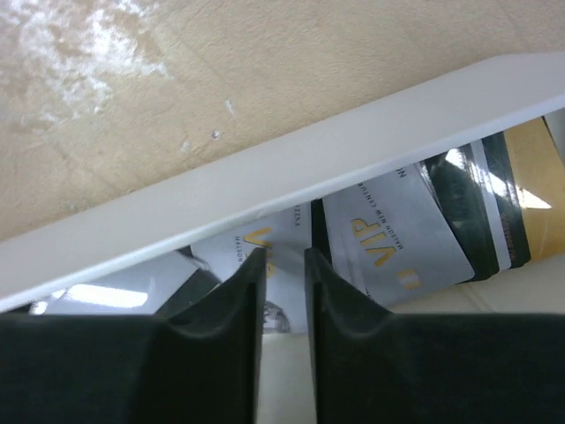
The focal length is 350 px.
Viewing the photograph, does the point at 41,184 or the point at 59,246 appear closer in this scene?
the point at 59,246

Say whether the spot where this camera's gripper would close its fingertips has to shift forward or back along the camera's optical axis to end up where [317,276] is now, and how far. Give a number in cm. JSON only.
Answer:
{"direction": "back", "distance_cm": 4.2}

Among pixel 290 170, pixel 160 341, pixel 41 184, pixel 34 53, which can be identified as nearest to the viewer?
pixel 160 341

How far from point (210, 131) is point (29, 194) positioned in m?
0.087

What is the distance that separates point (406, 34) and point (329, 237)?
8.8 cm

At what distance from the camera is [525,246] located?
0.540 ft

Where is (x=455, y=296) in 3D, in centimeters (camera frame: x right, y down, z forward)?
(8.0, 3.8, 16.6)

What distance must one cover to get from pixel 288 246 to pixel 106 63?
0.105 metres

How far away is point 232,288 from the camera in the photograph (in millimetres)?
97

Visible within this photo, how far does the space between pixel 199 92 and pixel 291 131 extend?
0.133 ft

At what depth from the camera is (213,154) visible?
0.150 metres

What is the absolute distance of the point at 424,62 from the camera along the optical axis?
13.9cm

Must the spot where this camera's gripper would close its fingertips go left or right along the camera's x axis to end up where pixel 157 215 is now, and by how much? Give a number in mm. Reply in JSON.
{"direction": "left", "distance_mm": 43}

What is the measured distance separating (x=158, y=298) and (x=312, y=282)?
93mm

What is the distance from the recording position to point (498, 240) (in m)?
0.162

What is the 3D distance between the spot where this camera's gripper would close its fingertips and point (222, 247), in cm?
2.9

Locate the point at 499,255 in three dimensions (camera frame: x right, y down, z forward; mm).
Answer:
(101, 19, 165)

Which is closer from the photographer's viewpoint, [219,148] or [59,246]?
[59,246]

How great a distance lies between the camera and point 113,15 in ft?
0.419

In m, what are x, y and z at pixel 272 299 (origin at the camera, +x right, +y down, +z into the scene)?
(-0.008, 0.040, 0.167)

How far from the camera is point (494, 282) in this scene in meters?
0.166

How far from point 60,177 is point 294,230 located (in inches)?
4.16

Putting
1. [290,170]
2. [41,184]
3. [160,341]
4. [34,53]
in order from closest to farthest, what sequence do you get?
[160,341] → [290,170] → [34,53] → [41,184]

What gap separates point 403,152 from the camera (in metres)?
0.092

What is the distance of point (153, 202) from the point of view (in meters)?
0.131

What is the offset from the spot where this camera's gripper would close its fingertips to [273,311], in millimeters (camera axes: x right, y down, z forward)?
(-6, 31, 21)

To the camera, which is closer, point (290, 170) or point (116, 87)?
point (290, 170)
